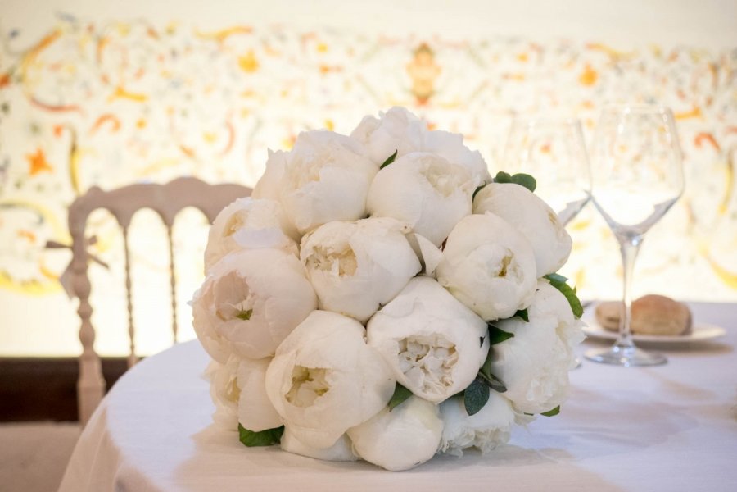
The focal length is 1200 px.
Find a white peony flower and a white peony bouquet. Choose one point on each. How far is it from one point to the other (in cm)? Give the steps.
White peony flower: at (327, 380), depth ≈ 78.8 cm
White peony bouquet: at (386, 301), depth ≈ 80.8 cm
Difference across the image ≈ 6.4 cm
Depth difference = 80.8 - 78.8 = 2.0 cm
Distance = √(difference across the image² + depth difference²) = √(6.4² + 2.0²) = 6.7 cm
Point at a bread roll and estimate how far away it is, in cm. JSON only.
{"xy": [648, 316], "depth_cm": 124.0}
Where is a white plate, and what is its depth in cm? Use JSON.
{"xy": [694, 336], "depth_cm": 120.2}
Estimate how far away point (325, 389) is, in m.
0.796
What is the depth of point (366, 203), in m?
0.841
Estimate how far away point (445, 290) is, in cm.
81.3
